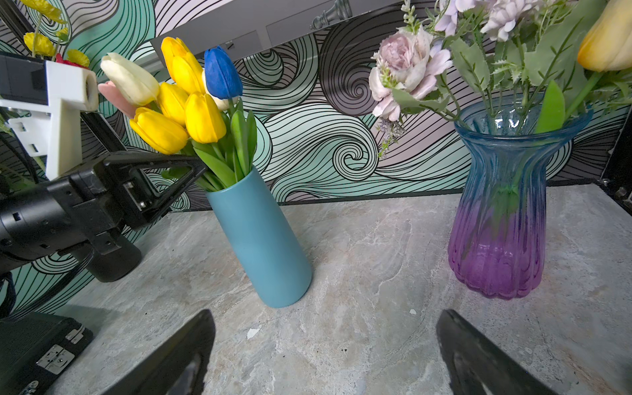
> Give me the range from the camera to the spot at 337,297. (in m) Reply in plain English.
Approximately 0.37 m.
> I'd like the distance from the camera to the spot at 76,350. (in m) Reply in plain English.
Roughly 0.42 m.
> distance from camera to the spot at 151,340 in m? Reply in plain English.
Maybe 0.41 m.
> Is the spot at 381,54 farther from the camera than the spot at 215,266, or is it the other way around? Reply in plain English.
The spot at 215,266, it's more distant.
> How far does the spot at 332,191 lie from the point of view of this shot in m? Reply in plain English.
That's 0.61 m.
